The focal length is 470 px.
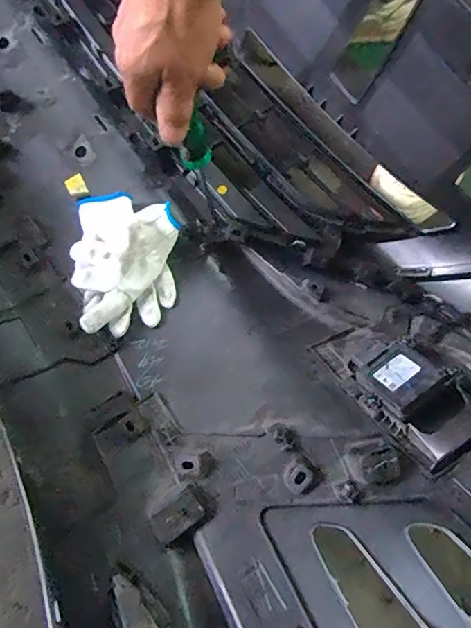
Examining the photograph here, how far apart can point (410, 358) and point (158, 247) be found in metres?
0.32

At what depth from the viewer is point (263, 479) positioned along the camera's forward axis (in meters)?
0.44

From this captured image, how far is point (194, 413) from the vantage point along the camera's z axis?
1.702 feet

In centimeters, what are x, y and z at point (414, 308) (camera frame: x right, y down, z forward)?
(20.6, -0.7, 53.6)

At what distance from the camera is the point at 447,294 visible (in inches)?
21.61

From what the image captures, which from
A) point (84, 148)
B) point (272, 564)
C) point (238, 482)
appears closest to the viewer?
point (272, 564)

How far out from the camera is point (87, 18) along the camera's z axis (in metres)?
0.69

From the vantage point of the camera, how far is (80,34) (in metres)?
0.70

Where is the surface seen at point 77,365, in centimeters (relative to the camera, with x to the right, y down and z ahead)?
(-19.5, 6.4, 57.5)

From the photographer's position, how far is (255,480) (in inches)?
17.41

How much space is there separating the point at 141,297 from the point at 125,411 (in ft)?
0.48

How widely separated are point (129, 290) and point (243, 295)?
5.51 inches

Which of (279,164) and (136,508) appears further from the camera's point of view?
(279,164)

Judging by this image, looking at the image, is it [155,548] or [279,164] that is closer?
[155,548]

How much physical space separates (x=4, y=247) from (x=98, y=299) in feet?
0.52

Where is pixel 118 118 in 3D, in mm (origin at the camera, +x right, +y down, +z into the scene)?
(-170, -283, 675)

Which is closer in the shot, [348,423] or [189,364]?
[348,423]

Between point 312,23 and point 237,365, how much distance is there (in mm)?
420

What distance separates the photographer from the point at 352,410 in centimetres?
46.7

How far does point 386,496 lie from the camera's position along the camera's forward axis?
0.39 meters

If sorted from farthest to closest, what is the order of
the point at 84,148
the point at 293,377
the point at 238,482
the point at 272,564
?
1. the point at 84,148
2. the point at 293,377
3. the point at 238,482
4. the point at 272,564

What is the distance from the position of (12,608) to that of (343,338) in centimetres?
52.0

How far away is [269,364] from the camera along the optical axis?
526 millimetres
